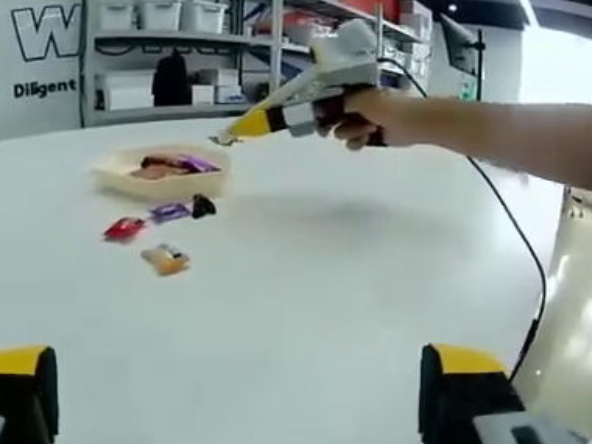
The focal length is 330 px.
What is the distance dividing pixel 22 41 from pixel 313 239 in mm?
2664

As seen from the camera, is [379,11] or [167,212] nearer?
[167,212]

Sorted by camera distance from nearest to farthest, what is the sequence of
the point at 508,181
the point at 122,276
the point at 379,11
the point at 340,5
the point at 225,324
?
1. the point at 225,324
2. the point at 122,276
3. the point at 508,181
4. the point at 340,5
5. the point at 379,11

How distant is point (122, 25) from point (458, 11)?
5.261 metres

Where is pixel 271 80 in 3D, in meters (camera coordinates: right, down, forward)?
(-0.160, -1.100, 2.391)

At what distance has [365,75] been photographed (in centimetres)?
33.8

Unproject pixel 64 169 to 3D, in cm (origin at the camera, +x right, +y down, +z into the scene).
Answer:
(-41.8, -9.5, 48.6)

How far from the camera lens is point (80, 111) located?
2080mm

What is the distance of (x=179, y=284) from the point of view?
0.245 metres

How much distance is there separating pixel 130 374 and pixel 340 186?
0.438m

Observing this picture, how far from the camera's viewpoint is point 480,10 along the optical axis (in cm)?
397.9

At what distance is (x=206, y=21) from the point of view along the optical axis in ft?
6.403

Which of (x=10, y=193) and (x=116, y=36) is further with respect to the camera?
(x=116, y=36)

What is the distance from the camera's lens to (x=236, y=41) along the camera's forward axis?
2126mm

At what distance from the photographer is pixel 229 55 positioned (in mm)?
2657

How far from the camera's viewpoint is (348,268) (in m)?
0.299

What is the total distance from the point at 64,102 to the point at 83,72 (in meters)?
0.288

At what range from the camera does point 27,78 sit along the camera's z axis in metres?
1.661

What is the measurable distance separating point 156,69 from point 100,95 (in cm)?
49.2

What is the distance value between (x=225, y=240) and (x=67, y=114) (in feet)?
8.359

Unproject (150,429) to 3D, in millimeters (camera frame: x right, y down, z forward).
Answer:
(-67, 105, 128)

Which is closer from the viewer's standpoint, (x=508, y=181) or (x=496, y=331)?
(x=496, y=331)

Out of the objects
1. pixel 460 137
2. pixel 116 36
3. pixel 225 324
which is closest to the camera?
pixel 225 324
